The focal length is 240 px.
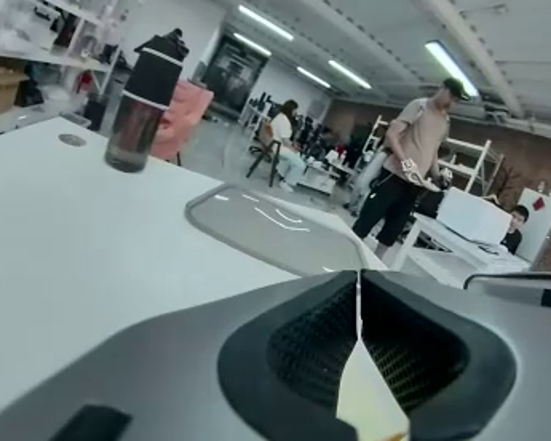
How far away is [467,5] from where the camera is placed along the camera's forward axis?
1.251 meters

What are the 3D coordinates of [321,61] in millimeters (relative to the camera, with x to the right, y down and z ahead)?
(831, -3417, 4458)

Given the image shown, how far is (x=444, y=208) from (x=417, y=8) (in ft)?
8.203

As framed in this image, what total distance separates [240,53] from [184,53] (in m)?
5.473

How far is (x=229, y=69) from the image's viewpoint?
482.6 cm

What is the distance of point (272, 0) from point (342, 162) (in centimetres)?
346.4

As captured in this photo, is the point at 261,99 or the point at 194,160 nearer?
the point at 194,160

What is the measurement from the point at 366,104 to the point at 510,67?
312.4 centimetres

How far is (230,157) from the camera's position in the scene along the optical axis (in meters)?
3.877

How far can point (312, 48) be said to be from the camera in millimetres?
4288

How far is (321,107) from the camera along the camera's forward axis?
512.5cm

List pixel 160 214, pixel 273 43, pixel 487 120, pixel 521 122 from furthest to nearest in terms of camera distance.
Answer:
1. pixel 273 43
2. pixel 487 120
3. pixel 521 122
4. pixel 160 214

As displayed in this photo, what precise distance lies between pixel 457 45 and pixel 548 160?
2.246 m

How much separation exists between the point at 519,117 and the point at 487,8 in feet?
7.306

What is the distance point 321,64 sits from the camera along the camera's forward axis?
14.716ft

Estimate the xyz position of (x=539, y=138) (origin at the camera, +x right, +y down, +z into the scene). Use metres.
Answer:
(3.856, -0.982, 2.059)

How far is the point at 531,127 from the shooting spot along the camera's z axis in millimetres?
2012

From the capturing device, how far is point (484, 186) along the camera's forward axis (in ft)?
9.278

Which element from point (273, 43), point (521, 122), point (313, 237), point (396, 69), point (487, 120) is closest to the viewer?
point (313, 237)

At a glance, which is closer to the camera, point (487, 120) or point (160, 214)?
point (160, 214)

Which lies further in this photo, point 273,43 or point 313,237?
point 273,43

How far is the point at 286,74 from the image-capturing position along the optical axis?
15.508ft

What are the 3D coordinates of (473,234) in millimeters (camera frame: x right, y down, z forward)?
(1100, 149, 1110)
